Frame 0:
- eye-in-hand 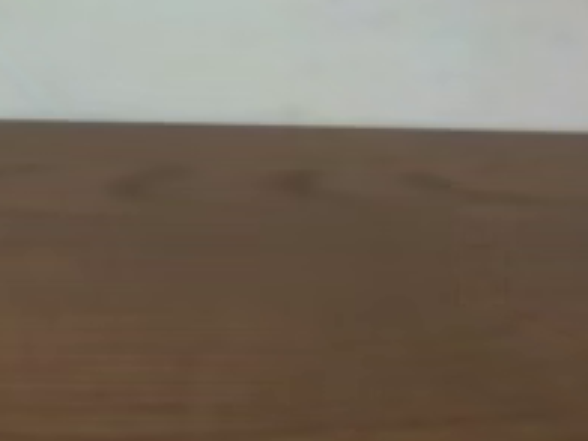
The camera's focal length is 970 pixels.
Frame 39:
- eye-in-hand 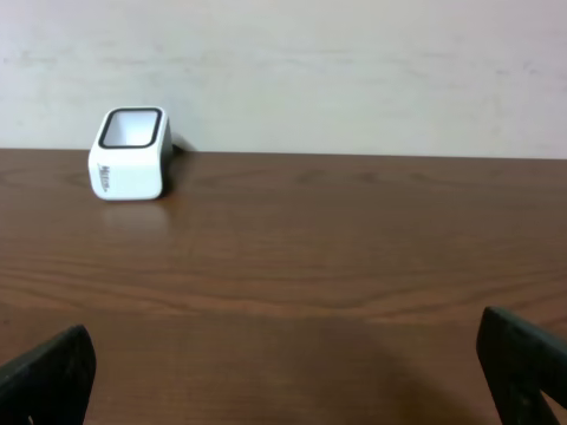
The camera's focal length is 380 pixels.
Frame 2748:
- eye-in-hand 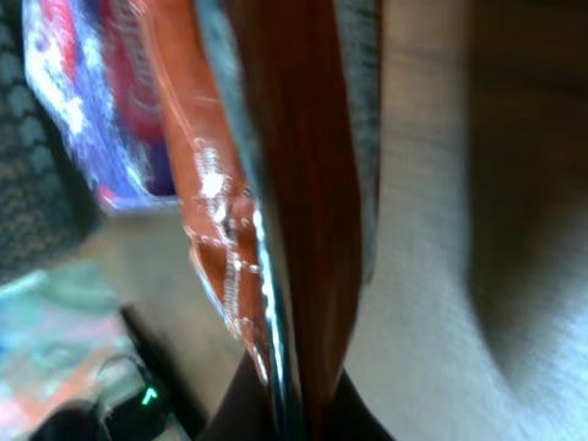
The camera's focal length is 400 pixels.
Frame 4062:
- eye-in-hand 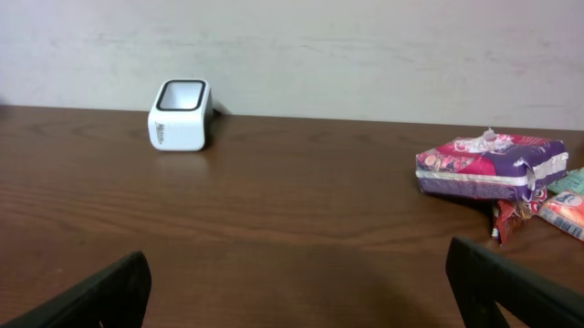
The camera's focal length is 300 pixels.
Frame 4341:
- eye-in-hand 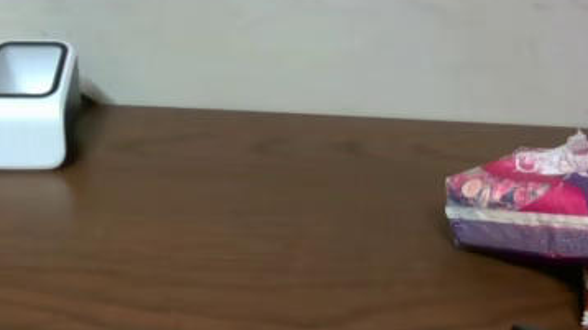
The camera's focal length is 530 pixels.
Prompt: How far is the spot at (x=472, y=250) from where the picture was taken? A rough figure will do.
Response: ~415 millimeters

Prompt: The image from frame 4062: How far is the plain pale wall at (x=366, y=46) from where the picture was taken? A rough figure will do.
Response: ~503 millimeters

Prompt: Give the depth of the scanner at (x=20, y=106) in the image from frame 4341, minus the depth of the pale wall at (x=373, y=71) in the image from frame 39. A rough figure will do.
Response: -121 millimeters

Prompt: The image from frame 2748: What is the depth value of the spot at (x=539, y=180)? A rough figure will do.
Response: ~88 millimeters

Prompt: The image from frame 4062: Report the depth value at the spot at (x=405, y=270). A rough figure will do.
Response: ~293 millimeters

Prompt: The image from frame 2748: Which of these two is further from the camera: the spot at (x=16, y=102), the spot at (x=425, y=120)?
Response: The spot at (x=16, y=102)

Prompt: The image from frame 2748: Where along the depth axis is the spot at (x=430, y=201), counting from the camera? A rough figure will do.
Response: ~113 millimeters

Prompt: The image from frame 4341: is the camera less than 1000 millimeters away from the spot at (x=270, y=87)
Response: Yes

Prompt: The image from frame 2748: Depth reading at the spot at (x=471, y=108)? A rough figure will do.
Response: ~95 millimeters

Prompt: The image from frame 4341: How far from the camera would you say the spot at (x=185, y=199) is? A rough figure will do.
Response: ~434 millimeters

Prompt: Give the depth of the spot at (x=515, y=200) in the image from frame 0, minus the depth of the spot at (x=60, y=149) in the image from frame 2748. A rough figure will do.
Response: 79 millimeters

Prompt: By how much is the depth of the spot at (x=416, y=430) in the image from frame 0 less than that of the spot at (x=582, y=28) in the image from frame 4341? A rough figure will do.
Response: 175 millimeters

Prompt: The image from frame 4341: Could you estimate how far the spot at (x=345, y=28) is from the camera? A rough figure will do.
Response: ~545 millimeters

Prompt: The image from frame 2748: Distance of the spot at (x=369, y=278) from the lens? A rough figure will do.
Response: ~144 millimeters

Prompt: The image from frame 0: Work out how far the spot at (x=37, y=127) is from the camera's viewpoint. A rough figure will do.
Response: ~584 millimeters

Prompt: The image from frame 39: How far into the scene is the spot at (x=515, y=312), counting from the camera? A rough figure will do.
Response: ~325 millimeters

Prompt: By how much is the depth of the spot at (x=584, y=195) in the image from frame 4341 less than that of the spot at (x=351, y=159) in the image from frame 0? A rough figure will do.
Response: 259 millimeters

